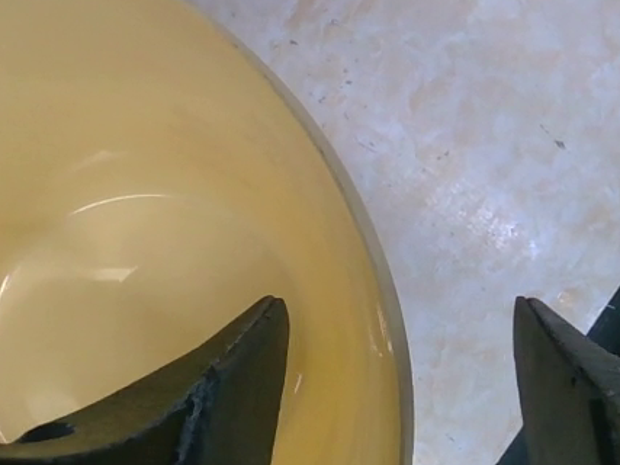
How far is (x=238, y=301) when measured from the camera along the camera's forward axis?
0.28 metres

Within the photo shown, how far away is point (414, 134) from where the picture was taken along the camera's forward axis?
391 millimetres

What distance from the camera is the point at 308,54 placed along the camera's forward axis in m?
0.40

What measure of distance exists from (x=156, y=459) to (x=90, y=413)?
19 millimetres

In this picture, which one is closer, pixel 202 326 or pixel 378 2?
pixel 202 326

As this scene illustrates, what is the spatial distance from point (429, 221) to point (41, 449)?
337 mm

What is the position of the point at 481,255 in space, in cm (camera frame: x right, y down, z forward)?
(10.7, 1.4, 38.2)

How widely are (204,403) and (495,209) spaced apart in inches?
12.82

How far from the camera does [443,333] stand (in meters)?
0.38

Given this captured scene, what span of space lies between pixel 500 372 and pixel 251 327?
290mm

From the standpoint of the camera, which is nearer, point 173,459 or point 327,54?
point 173,459

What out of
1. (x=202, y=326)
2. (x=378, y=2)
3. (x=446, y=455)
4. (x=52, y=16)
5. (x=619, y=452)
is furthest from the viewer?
(x=378, y=2)

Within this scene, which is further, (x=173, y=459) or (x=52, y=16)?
(x=52, y=16)

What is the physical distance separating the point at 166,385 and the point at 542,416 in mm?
66

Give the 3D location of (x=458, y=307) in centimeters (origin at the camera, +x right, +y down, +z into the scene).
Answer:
(9.2, 4.6, 37.9)

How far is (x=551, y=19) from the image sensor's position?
0.40 metres

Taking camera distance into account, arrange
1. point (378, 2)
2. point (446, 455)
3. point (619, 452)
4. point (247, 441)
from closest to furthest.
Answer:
point (619, 452)
point (247, 441)
point (446, 455)
point (378, 2)

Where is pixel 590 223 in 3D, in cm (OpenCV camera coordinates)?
(18.0, -0.6, 38.2)

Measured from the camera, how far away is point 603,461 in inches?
3.02

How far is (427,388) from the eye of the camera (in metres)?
0.37

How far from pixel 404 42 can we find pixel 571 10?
0.12 m

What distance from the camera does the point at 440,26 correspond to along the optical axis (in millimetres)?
399

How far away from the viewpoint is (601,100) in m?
0.39
